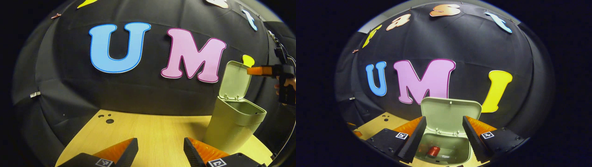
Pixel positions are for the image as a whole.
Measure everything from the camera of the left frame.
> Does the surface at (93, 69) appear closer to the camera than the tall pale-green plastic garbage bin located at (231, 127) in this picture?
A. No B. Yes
A. No
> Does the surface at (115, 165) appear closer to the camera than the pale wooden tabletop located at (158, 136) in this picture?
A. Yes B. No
A. Yes
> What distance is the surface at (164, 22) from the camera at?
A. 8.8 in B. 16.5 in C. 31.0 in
B. 16.5 in
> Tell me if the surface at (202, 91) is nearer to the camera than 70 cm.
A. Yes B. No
A. Yes
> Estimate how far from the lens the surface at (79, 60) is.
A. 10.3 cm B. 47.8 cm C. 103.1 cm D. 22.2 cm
B. 47.8 cm
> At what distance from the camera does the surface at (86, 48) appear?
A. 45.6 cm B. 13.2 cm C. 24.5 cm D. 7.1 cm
A. 45.6 cm
